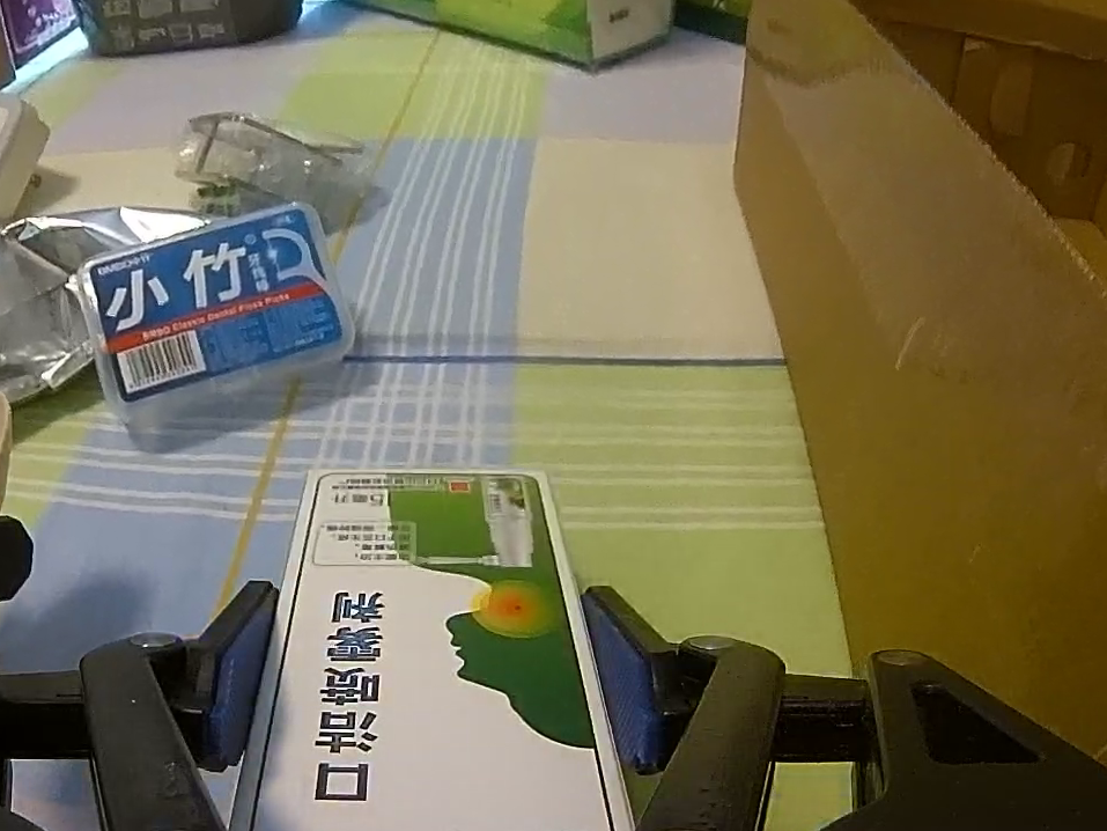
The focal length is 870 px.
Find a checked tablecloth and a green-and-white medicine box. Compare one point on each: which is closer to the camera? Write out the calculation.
Checked tablecloth: at (548, 291), depth ≈ 32.8 cm
Green-and-white medicine box: at (438, 638), depth ≈ 12.4 cm
Comparison: 12.4 < 32.8
Closer: green-and-white medicine box
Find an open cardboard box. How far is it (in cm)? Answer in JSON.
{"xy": [1011, 244], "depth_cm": 12.2}
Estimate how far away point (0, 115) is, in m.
0.382
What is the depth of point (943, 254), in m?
0.151
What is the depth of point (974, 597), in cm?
13.4
